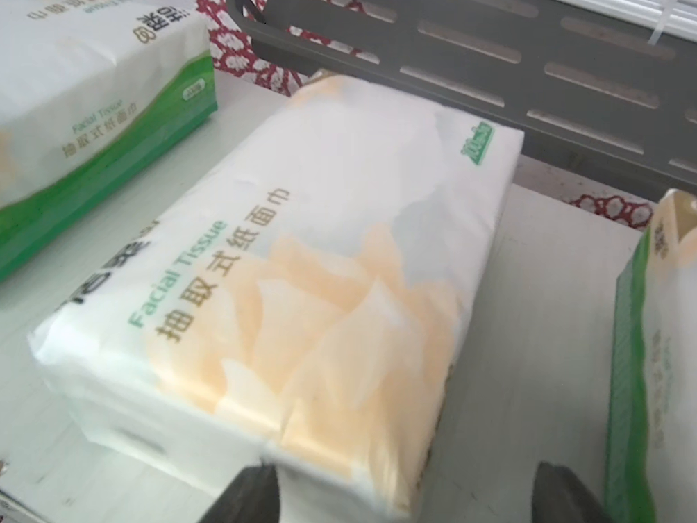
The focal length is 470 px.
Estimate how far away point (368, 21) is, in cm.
32.8
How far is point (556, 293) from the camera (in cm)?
19.7
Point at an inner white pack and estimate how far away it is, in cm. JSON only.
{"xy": [264, 335], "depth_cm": 9.7}
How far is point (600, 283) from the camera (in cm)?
20.6
